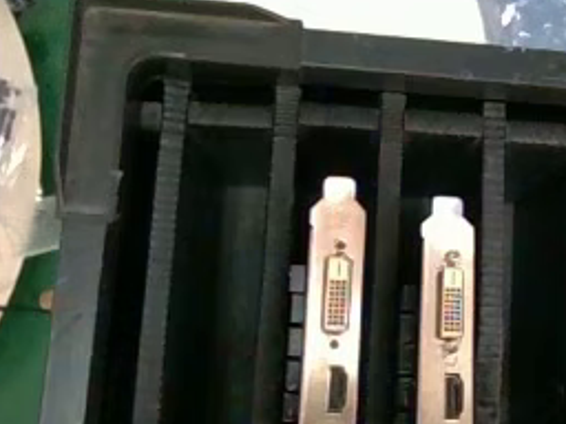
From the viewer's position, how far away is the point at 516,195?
406mm

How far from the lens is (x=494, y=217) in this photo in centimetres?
32.0

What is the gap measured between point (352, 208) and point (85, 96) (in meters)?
0.096

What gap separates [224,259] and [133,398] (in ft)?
0.359

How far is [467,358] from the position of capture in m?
0.282

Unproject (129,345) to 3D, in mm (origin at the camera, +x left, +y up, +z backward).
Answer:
(53, -47, -323)

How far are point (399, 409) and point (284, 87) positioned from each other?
124 millimetres

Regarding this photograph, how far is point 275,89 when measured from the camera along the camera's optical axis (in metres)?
0.326

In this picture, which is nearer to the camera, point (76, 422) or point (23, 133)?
point (76, 422)

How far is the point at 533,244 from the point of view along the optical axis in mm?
407

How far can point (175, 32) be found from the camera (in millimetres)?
304

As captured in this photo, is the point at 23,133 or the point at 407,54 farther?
the point at 23,133

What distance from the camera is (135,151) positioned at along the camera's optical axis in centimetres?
31.6

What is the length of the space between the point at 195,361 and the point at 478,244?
0.132 metres

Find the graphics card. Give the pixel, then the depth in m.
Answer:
(445, 380), 0.282 m

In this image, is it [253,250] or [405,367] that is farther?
[253,250]

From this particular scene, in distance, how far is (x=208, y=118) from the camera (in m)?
0.329

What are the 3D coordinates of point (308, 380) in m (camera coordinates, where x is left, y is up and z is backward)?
(-0.009, -0.055, -0.290)
